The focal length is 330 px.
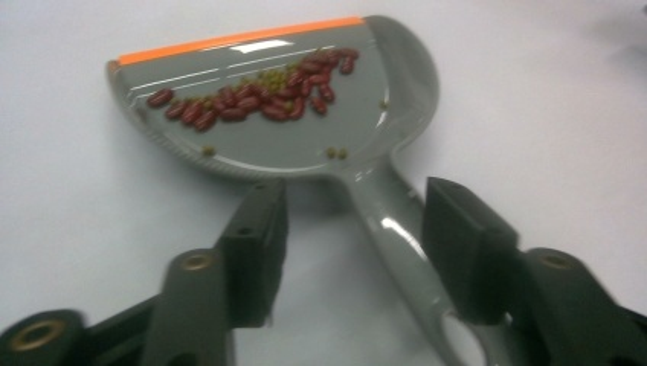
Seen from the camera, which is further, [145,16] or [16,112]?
[145,16]

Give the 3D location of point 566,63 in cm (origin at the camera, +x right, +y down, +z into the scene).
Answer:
(20.0, -9.9, 27.0)

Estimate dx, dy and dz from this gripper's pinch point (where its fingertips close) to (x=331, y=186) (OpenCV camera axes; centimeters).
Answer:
(-0.5, -0.6, 6.2)

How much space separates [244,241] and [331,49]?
7.27 inches

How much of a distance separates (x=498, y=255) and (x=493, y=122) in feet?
0.586

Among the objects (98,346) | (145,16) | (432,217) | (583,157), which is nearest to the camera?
(98,346)

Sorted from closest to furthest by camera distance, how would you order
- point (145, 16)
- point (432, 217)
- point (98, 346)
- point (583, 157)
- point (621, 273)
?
point (98, 346) < point (432, 217) < point (621, 273) < point (583, 157) < point (145, 16)

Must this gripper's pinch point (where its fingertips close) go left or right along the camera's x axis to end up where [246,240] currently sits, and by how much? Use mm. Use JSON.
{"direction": "left", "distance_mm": 27}

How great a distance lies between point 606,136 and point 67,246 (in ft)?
1.062

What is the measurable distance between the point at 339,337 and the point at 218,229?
0.239 ft

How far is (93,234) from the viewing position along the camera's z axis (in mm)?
150

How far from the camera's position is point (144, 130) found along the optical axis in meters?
0.175

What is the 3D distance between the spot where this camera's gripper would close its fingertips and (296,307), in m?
0.058

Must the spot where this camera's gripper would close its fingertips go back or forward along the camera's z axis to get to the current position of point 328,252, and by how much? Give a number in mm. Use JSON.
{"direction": "forward", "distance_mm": 44}

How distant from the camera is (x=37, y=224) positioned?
0.490 feet

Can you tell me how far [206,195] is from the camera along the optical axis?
0.165 metres

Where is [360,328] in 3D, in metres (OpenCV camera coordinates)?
(0.016, 0.062, 0.141)

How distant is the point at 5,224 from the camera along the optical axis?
0.148 meters

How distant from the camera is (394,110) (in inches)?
8.12

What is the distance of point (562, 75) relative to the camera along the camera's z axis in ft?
0.851

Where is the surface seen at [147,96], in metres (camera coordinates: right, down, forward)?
(-0.102, -0.050, 0.190)

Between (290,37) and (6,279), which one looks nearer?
(6,279)

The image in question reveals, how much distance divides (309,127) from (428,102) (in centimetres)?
7.8

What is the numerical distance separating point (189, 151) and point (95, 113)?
66mm

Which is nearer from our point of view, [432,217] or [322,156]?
[432,217]

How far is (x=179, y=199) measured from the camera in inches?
6.40

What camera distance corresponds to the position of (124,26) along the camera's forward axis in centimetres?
23.3
